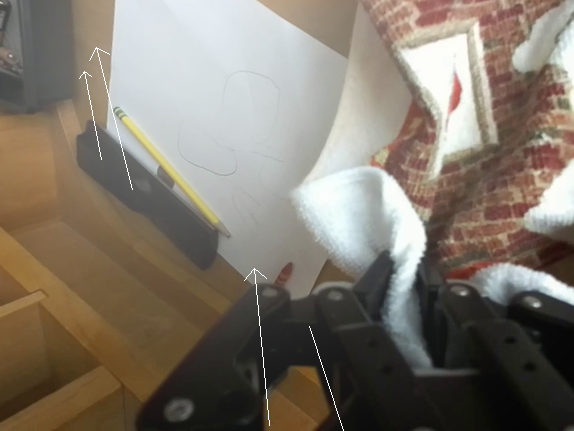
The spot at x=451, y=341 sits 114mm from the camera.
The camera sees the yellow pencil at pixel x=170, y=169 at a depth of 419mm.
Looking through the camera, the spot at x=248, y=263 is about 397mm away.
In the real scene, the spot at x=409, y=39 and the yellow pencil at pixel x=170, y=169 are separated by 296mm, point to point.
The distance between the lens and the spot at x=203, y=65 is 347mm.
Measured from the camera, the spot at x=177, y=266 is 460mm away.
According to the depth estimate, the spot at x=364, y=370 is 87mm from the camera.
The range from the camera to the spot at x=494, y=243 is 164mm.
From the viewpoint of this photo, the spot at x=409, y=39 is 168mm away.
